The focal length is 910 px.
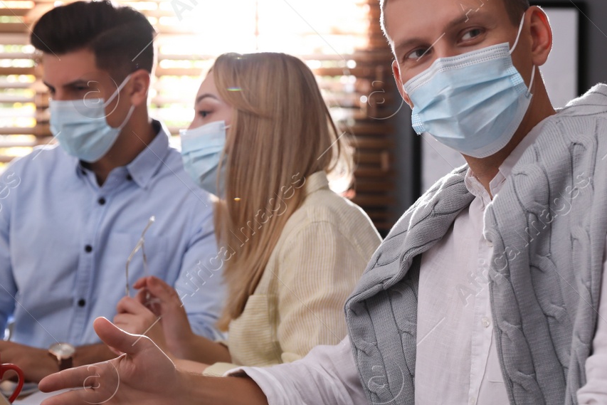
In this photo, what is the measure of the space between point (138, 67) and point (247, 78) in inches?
21.5

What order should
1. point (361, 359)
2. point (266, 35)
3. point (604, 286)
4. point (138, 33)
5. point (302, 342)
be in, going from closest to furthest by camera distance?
point (604, 286)
point (361, 359)
point (302, 342)
point (138, 33)
point (266, 35)

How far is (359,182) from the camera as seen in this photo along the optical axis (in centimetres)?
330

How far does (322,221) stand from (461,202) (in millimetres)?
421

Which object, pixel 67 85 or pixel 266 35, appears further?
pixel 266 35

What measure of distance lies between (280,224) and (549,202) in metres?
0.77

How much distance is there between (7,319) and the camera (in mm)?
2386

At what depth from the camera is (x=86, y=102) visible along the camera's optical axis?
2.35m

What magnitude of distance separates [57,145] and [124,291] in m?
0.56

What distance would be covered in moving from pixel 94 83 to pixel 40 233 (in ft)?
1.36

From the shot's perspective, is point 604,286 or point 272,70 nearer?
point 604,286

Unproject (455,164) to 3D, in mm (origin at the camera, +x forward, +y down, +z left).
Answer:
(3141, -126, -511)

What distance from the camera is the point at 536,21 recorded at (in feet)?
4.63

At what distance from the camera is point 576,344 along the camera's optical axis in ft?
3.66

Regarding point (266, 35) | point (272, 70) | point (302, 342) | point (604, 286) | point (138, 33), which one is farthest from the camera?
point (266, 35)

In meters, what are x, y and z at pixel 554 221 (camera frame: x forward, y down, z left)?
(1.19, 0.02, -0.32)

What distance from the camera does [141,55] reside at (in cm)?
247

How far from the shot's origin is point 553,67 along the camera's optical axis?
3274 millimetres

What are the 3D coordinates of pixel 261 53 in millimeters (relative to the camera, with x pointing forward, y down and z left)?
(2062, -336, 96)

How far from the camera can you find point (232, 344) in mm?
1835

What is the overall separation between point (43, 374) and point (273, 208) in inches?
22.9

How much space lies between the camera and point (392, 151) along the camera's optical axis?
3317 mm

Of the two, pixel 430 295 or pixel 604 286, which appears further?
pixel 430 295
